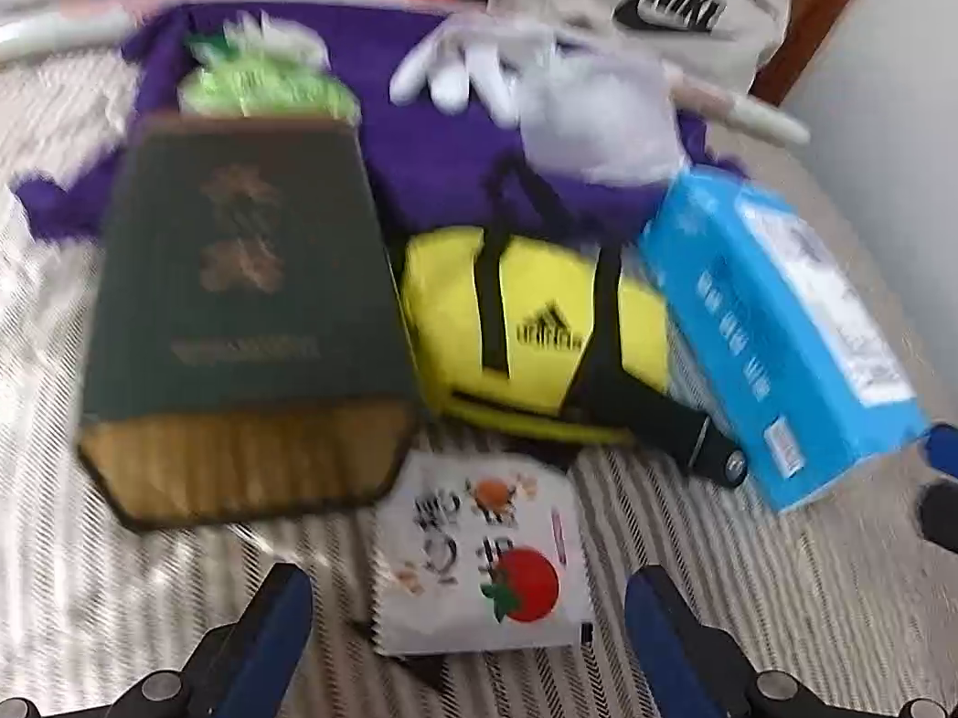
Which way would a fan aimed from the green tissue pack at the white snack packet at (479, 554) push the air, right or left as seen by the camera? right
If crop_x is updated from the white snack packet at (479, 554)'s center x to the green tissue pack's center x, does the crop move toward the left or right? left
